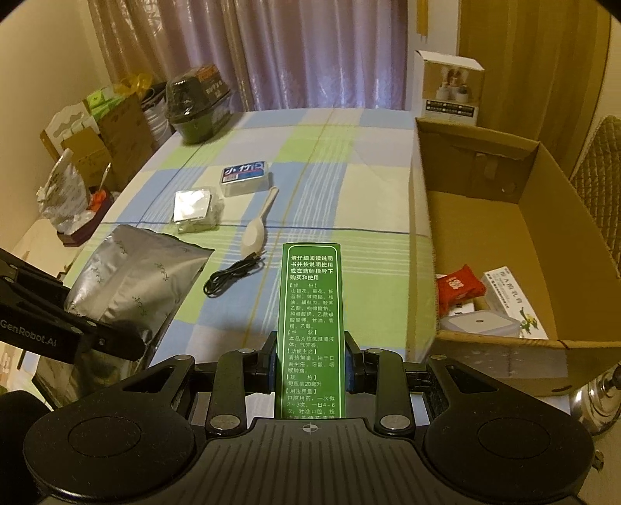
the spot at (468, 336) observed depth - 155 millimeters
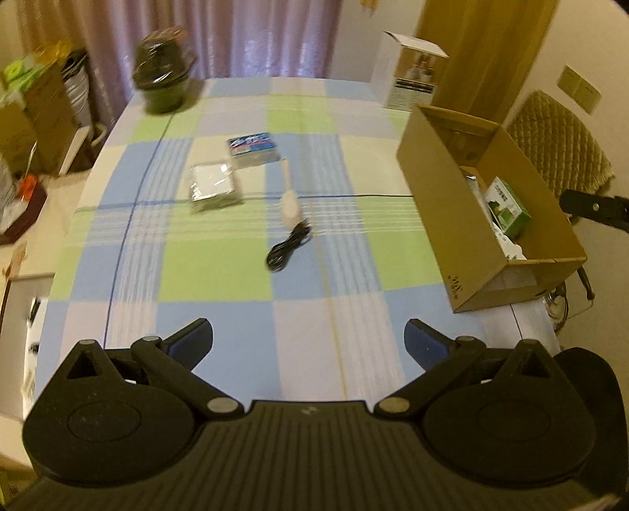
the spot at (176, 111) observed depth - 559 millimeters
